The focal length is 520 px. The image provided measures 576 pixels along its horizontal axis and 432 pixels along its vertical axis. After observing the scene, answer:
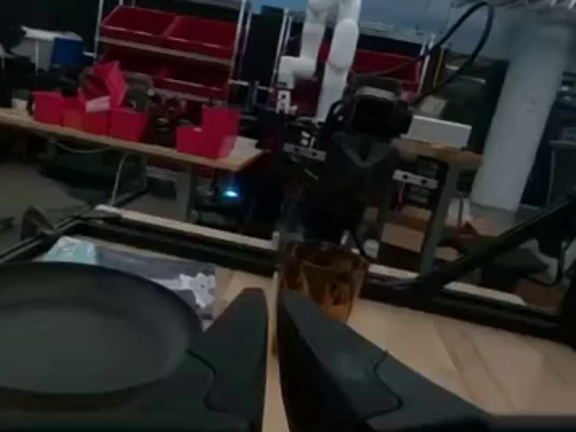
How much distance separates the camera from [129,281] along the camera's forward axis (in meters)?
0.549

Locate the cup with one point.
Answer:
[326,278]

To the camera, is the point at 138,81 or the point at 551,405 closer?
the point at 551,405

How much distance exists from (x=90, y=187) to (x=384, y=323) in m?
3.055

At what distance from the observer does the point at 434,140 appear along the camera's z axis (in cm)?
254.6

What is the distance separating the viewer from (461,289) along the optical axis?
845mm

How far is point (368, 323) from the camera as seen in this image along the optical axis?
675 millimetres

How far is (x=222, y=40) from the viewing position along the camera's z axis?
4.443 metres

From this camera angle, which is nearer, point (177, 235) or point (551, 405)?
point (551, 405)

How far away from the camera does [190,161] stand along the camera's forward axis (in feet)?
7.655

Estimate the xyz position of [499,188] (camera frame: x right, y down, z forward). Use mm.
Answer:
(1971, -252, 5126)

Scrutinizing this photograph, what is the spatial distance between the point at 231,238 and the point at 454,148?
188.7 centimetres

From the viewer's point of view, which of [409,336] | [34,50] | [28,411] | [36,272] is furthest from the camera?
[34,50]

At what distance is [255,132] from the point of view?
3243mm

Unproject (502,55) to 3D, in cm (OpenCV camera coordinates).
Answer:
(196.9, -148.4, 506.9)

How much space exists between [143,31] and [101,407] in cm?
453.9

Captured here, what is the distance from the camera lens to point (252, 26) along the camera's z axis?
4613 millimetres

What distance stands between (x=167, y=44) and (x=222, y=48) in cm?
47.2
